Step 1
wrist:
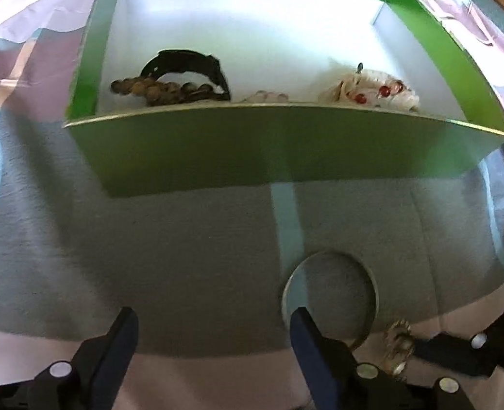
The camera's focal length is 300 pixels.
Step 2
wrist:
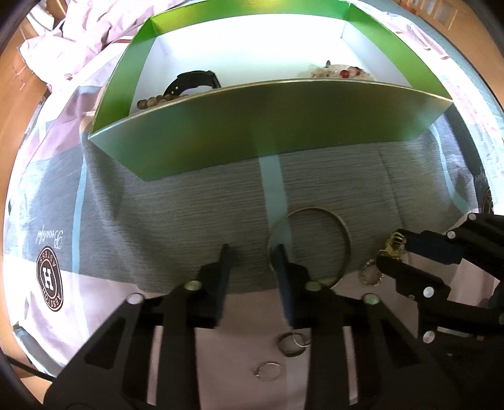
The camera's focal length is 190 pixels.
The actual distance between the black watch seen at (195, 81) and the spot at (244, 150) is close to 0.102 m.
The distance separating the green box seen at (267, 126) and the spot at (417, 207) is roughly 0.149 m.
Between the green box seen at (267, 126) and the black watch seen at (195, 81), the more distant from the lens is the black watch.
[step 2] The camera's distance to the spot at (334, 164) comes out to 0.140 m.
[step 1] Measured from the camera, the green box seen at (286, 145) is 0.141 m away.
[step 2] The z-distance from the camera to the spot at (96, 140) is 0.079 m.
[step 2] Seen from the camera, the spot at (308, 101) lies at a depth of 0.090 m.
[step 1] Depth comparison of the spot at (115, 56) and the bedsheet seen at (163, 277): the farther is the spot at (115, 56).
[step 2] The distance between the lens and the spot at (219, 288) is 0.080 m.
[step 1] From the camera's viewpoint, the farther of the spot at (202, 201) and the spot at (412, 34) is the spot at (412, 34).
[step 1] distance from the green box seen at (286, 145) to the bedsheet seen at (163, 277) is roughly 0.091 m
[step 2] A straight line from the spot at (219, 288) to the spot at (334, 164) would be 0.119 m long.
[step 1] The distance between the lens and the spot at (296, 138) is 0.136 m.
